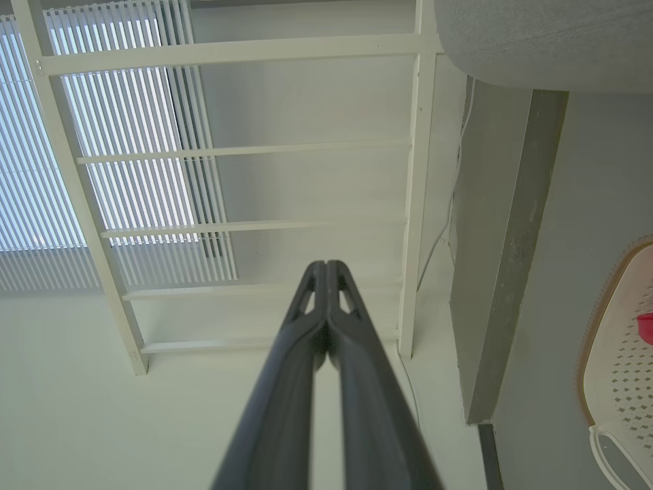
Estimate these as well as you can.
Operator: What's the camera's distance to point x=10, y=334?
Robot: 113.5 cm
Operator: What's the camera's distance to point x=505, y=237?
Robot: 75.0 cm
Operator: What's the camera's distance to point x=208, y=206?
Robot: 96.2 cm
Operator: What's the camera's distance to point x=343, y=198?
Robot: 110.8 cm
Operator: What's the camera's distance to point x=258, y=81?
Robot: 95.3 cm
